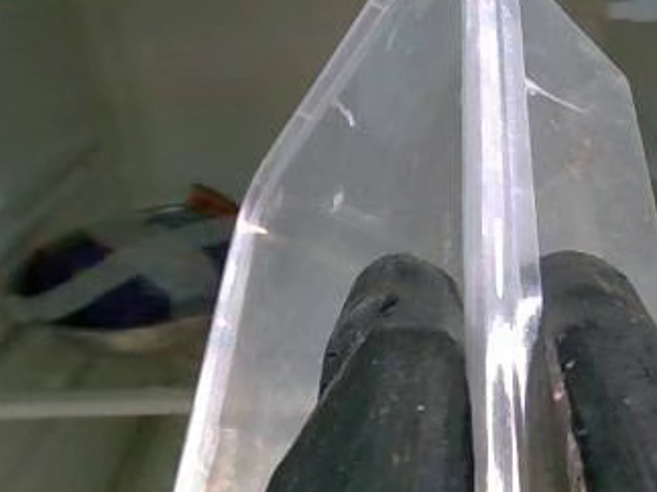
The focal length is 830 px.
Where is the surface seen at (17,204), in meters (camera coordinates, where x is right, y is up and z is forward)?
(-0.175, 0.024, 0.483)

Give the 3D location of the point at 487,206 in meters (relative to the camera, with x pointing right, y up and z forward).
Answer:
(0.017, 0.004, 0.088)

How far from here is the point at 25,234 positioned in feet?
1.604

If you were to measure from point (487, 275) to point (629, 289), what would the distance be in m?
0.014

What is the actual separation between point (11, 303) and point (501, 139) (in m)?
0.429

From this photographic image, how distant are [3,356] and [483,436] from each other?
43.7 centimetres

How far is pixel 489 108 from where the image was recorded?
9.8 centimetres

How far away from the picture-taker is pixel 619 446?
5.8 cm

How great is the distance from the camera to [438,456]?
60 millimetres

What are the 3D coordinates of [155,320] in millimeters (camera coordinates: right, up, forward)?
(-96, -41, 468)

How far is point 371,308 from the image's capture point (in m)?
0.078

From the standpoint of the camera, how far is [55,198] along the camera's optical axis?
518 mm

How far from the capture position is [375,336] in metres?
0.073

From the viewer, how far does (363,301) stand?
0.081 metres

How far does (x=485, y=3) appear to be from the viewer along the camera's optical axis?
11.4cm

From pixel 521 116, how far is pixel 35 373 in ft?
1.375
